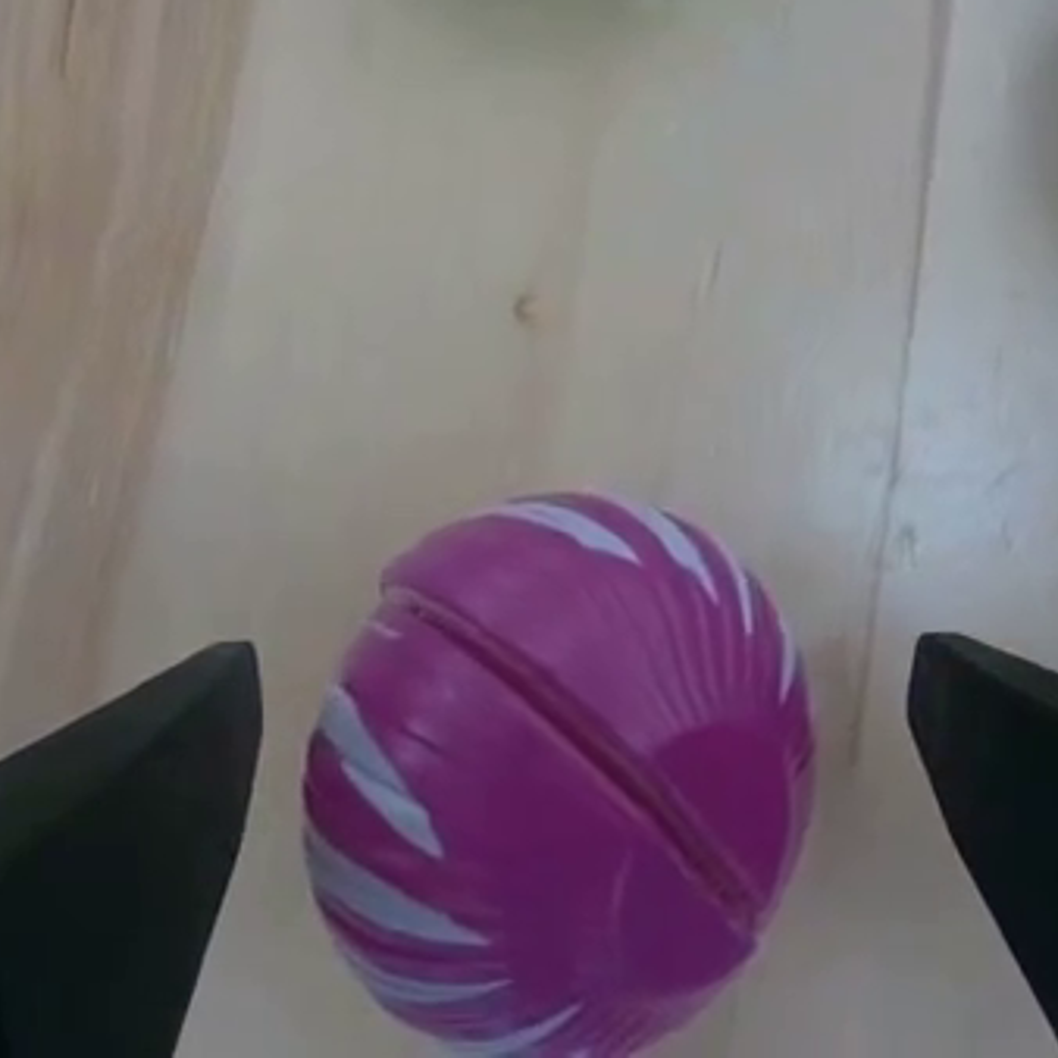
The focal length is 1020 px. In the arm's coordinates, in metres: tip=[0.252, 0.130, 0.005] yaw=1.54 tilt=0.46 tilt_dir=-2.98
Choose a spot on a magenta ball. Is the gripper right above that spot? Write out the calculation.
Magenta ball: at (561, 749)
Spot straight below the gripper: (590, 673)
Gap right in the picture ≈ -0.002 m
Gap up in the picture ≈ -0.004 m
Picture right, in the arm's axes = (cos(yaw), sin(yaw)) = (cos(1.54), sin(1.54)) = (0.031, 1.000)
Picture up, in the arm's axes = (-sin(yaw), cos(yaw)) = (-1.000, 0.031)
Move = gap right * picture right + gap up * picture up = -0.002 * (0.031, 1.000) + (-0.004) * (-1.000, 0.031) = (0.004, -0.002) m
Target = tip + move = (0.252, 0.130) + (0.004, -0.002) = (0.256, 0.128) m
Length of the move = sqrt(0.004^2 + (-0.002)^2) = 0.004 m
Lined up (within 0.02 m)? 0.004 < 0.02, so yes
